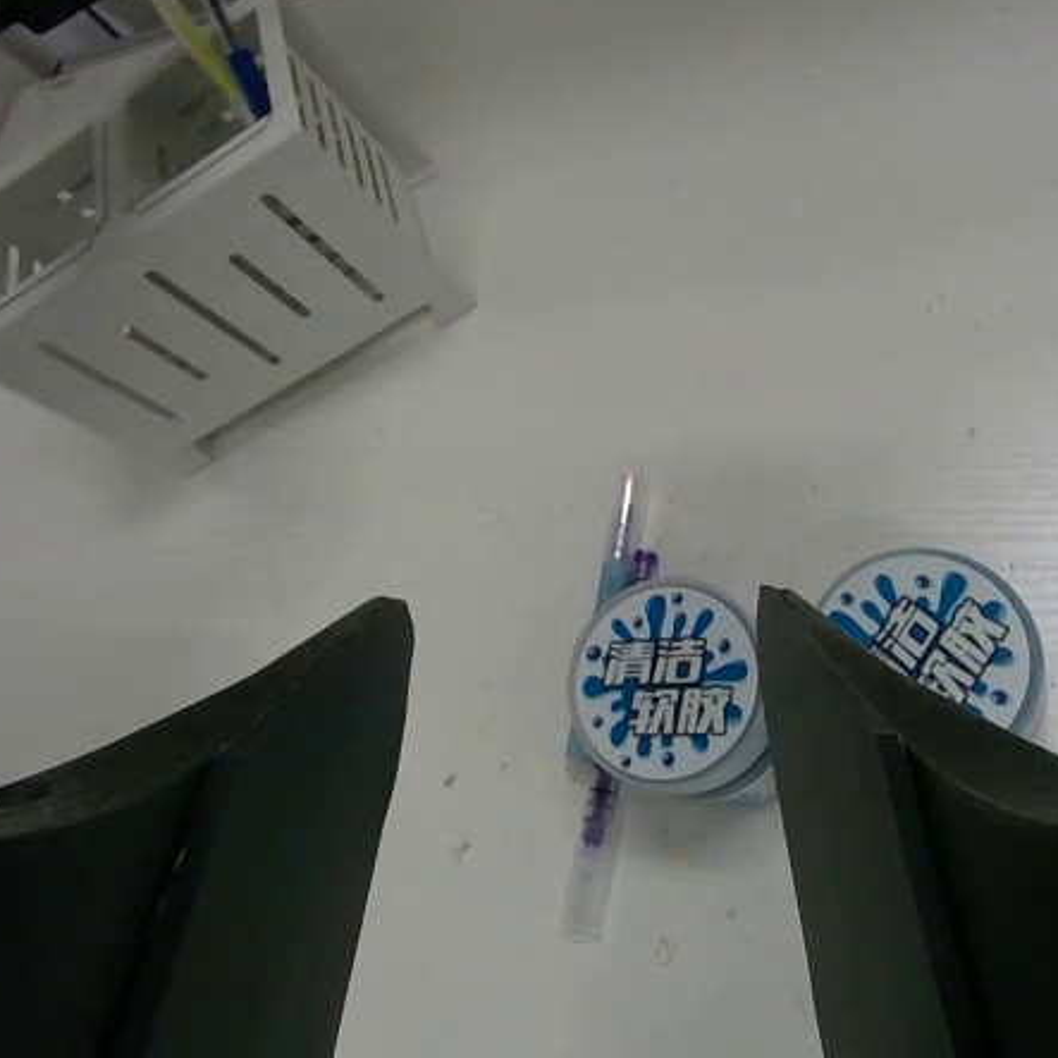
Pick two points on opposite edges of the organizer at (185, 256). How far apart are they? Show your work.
Physical size ≈ 21.8 cm
Edge pixels: (20, 392), (395, 125)
Apparent size = √((395 - 20)² + (392 - 125)²) = 460 px
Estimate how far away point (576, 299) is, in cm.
44.2
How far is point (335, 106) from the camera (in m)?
0.419
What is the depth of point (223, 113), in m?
0.436
